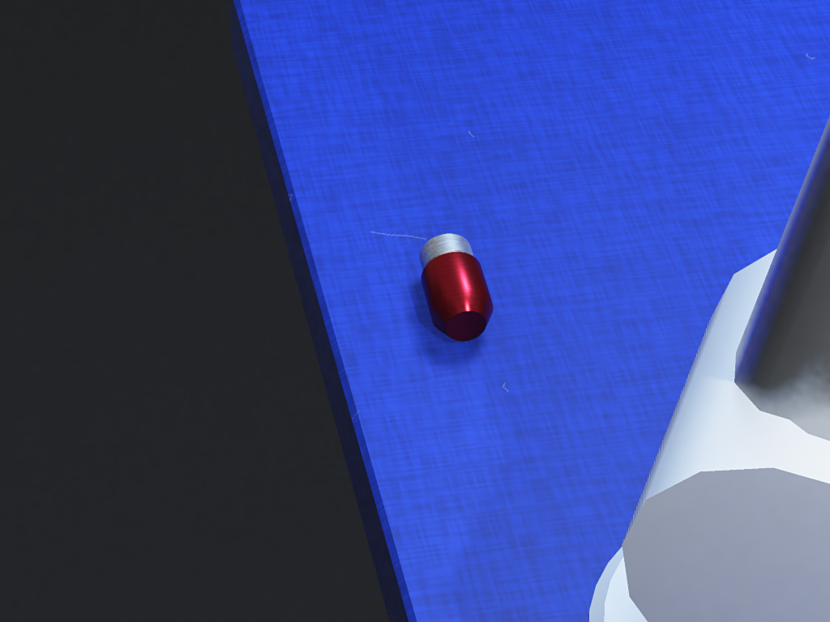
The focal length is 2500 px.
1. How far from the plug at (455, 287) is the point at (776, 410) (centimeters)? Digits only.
22.7
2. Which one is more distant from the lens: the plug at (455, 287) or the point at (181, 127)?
point at (181, 127)
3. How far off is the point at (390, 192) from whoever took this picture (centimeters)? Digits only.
90.1
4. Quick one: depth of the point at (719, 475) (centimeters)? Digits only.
61.5
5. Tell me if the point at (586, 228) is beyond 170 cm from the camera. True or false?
False.
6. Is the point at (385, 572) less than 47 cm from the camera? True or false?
False.
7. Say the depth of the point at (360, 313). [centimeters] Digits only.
85.3
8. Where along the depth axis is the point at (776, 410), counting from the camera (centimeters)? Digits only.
62.2
